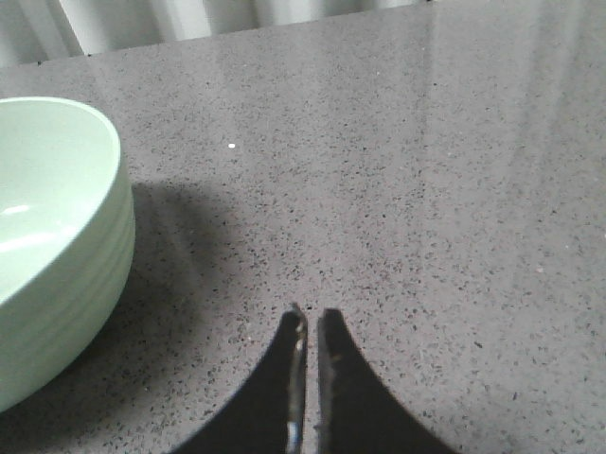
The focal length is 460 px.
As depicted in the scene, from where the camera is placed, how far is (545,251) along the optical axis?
26.6 cm

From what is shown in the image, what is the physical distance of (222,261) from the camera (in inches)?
11.55

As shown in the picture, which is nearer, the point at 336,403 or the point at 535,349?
the point at 336,403

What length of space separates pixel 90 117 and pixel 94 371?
0.14m

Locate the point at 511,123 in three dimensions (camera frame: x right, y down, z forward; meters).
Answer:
(0.158, -0.072, 0.361)

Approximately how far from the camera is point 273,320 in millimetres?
255

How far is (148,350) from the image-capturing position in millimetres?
251

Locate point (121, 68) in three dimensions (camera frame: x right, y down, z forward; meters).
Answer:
(-0.213, -0.171, 0.539)

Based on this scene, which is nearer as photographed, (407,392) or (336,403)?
(336,403)

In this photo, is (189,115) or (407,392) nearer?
(407,392)

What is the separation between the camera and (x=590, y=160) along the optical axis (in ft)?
1.04

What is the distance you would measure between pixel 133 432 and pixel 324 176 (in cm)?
20.4

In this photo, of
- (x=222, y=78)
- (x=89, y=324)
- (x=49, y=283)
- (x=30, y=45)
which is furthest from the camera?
(x=30, y=45)

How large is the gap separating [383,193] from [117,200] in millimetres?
178

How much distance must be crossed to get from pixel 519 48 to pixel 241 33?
0.32 metres

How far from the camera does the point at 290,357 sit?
3.52 inches

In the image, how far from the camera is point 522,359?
0.22 meters

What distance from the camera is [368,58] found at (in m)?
0.48

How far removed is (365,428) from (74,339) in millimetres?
176

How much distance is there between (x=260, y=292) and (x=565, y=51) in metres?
0.37

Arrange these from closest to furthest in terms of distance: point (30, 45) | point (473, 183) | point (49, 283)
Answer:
point (49, 283) < point (473, 183) < point (30, 45)

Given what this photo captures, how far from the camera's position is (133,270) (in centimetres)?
29.8

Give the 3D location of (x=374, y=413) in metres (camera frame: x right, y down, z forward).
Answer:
(0.010, 0.030, 0.071)
